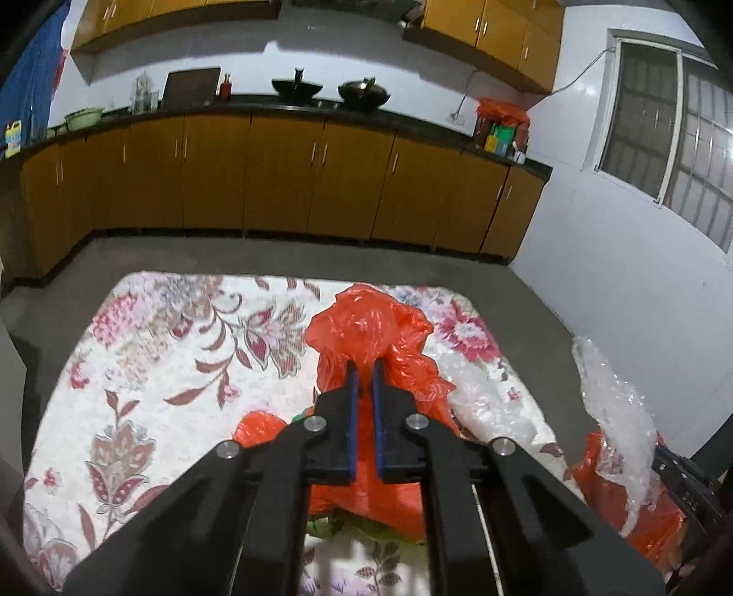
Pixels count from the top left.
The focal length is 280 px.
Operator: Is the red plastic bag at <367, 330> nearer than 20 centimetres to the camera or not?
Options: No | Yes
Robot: Yes
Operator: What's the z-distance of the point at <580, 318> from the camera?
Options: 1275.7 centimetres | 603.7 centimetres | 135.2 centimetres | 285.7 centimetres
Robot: 135.2 centimetres
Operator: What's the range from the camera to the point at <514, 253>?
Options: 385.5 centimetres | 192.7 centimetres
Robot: 192.7 centimetres
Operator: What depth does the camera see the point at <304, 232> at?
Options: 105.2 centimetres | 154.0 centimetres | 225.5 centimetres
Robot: 154.0 centimetres
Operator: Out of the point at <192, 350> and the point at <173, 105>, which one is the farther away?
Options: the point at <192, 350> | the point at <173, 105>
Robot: the point at <173, 105>
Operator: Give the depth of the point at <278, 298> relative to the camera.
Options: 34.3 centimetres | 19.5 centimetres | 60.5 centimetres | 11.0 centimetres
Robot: 34.3 centimetres
